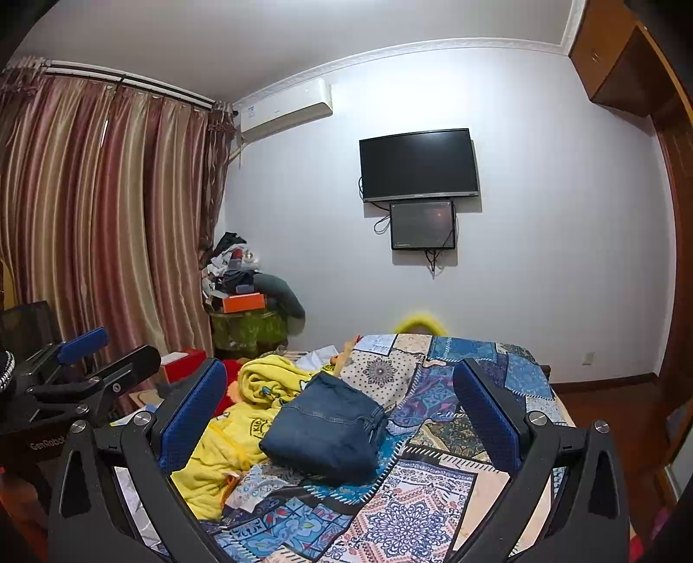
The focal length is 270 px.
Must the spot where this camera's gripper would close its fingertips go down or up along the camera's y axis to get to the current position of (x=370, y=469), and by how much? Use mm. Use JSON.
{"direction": "down", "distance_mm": 297}

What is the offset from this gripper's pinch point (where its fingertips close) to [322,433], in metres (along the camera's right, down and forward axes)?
(-0.032, 0.262, 0.355)

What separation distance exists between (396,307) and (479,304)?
540 mm

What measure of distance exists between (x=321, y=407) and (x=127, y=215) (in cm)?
171.4

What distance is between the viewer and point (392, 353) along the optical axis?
86.7 cm

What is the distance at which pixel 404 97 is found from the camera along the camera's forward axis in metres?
1.46

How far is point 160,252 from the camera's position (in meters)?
1.58

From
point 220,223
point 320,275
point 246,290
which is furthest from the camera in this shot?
point 220,223

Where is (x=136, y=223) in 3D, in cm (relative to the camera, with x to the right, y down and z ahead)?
(-135.1, -42.6, 139.1)

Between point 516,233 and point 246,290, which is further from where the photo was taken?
point 246,290

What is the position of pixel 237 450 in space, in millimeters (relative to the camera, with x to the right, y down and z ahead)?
(-228, 373, 497)

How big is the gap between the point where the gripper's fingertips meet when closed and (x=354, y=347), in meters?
0.80

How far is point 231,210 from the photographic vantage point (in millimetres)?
2204

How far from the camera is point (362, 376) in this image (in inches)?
31.35

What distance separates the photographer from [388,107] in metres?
1.52

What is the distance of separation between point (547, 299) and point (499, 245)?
18.71 inches

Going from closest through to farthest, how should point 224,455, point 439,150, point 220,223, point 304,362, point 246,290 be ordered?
point 224,455, point 304,362, point 439,150, point 246,290, point 220,223

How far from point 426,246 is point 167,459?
158.2 centimetres

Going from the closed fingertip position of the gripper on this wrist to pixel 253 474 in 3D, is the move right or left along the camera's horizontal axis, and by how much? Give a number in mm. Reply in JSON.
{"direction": "left", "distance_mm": 183}

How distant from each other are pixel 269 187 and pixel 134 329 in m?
1.48

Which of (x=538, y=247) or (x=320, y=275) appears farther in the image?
(x=320, y=275)

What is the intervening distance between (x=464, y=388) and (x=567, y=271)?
68.93 inches

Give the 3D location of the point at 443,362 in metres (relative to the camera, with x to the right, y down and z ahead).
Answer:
(0.351, 0.253, 0.814)

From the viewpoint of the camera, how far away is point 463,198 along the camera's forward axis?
56.39 inches

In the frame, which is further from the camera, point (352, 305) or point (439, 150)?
point (352, 305)

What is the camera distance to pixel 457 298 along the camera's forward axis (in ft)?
5.04

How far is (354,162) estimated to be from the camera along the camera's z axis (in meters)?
1.69
